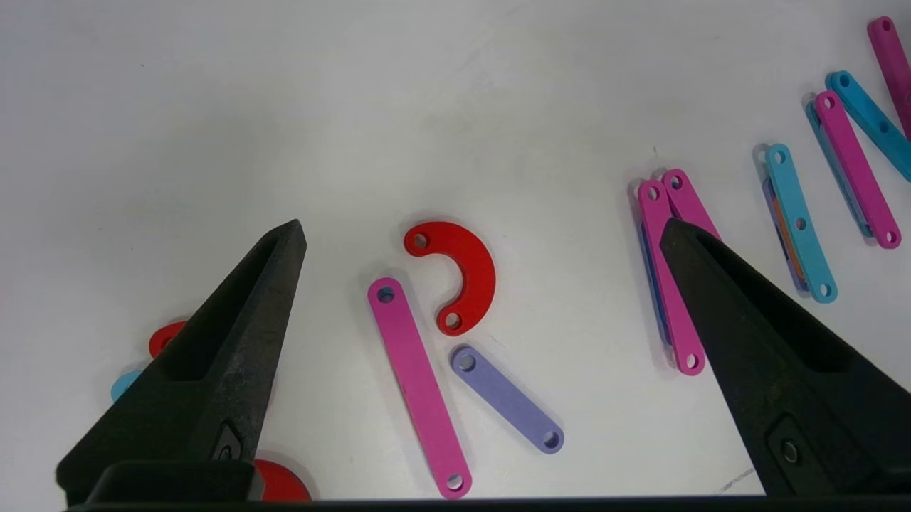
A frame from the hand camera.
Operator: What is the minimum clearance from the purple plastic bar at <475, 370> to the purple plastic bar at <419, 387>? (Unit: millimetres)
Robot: ~13 mm
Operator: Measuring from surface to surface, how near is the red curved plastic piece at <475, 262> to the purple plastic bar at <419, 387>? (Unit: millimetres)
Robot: ~13 mm
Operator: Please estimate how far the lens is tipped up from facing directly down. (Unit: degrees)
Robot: ~14 degrees
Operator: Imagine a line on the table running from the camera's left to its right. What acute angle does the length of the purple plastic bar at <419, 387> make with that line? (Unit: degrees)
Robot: ~69 degrees
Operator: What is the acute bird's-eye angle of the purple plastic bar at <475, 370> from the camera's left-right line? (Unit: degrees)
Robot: ~43 degrees
